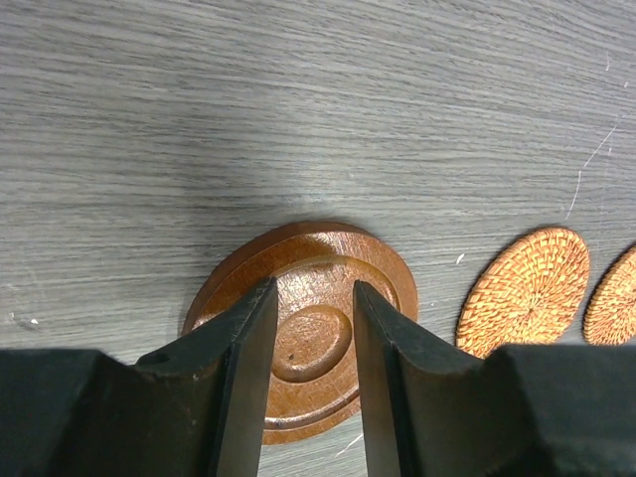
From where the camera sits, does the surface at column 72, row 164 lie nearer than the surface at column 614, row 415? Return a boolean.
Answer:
false
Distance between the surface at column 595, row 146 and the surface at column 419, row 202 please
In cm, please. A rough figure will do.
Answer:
12
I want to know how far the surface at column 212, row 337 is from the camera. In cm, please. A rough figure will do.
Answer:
9
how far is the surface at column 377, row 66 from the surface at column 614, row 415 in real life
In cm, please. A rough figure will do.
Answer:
14
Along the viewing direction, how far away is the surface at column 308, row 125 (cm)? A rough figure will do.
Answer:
14
